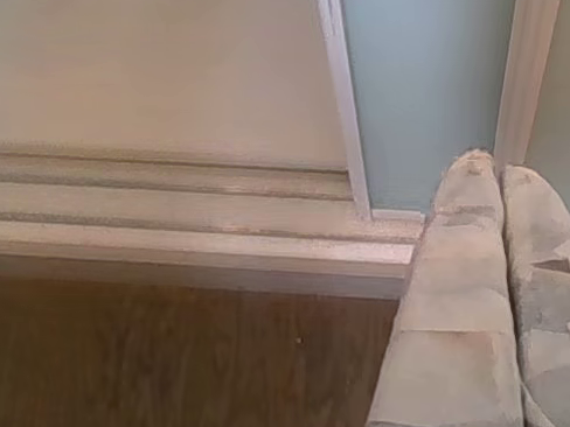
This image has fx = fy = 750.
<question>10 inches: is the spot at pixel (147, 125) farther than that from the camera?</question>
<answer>yes</answer>
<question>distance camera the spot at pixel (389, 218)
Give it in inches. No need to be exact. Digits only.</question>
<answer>28</answer>
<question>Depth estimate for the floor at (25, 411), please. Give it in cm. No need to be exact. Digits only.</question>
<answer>76</answer>
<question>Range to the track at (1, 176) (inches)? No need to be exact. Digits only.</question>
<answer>31</answer>
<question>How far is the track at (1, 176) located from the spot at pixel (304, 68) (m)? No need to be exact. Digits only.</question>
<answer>0.32</answer>
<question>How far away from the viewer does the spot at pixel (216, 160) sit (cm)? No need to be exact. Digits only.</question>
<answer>77</answer>
